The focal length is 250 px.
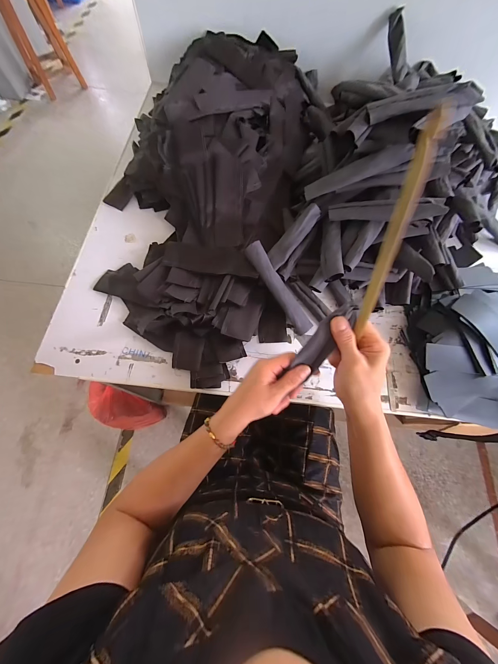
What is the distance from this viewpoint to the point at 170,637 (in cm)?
17.6

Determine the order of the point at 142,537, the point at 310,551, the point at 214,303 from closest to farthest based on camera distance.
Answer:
the point at 310,551 → the point at 142,537 → the point at 214,303

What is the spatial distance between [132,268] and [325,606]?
0.55 metres

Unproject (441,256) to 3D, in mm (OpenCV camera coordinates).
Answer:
(346, -136, 454)

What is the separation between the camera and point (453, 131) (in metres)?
0.42

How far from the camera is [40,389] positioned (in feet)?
3.69

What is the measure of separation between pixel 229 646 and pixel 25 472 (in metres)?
1.29

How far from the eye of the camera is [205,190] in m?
0.51

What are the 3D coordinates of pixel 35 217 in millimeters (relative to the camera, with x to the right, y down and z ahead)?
(-1312, -703, 1554)

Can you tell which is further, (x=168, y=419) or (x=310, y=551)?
(x=168, y=419)

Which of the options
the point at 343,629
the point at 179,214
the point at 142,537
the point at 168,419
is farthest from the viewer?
the point at 168,419

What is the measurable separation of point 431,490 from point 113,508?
4.123ft

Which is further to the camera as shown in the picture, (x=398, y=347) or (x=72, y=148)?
(x=72, y=148)

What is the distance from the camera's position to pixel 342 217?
18.98 inches

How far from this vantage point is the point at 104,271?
1.677 feet

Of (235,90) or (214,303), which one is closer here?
(214,303)

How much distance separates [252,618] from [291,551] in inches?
3.05

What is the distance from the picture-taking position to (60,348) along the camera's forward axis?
1.459 ft

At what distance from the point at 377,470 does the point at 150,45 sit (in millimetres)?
1084

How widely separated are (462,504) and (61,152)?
2.87 meters

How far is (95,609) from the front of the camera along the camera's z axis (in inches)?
8.01

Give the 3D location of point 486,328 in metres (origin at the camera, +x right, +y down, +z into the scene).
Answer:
(0.410, -0.006, 0.438)

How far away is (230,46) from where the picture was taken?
0.59m
